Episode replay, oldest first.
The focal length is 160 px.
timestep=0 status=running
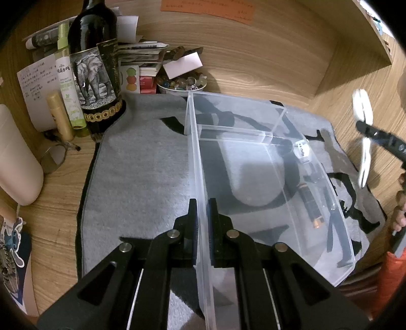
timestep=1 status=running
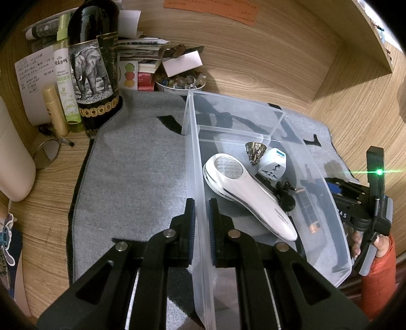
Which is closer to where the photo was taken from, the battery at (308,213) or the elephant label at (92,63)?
The elephant label
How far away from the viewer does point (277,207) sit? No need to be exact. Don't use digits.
One hundred sixty-five millimetres
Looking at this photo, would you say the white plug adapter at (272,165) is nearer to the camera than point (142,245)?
No
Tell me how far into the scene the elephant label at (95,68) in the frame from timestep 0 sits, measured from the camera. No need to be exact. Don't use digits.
One hundred twenty-nine millimetres
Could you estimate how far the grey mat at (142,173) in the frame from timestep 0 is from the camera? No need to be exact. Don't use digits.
One hundred ninety-five millimetres
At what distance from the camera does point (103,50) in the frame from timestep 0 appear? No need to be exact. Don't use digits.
One hundred nineteen millimetres
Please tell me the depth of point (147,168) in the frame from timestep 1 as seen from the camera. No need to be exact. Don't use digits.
One hundred ninety-three millimetres
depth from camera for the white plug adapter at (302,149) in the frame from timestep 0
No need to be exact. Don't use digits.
One hundred eighty-six millimetres
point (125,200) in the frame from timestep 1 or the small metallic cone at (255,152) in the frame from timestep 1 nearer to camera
Point (125,200) in the frame from timestep 1
